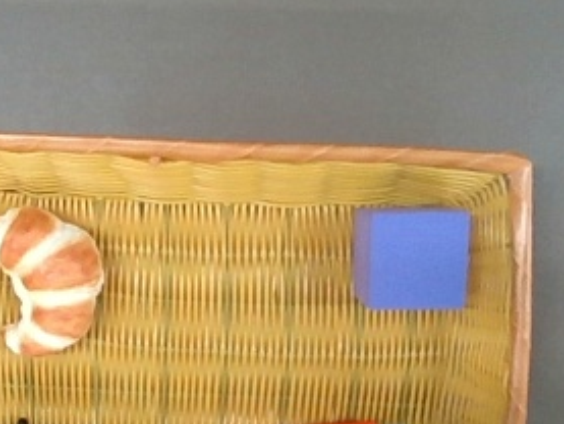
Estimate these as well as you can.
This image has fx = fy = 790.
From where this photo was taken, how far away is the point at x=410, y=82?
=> 56.5 centimetres.
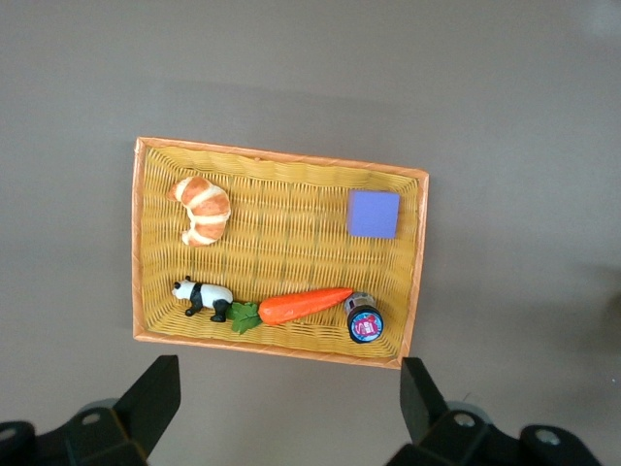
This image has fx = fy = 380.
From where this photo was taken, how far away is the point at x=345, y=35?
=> 54.1 centimetres.
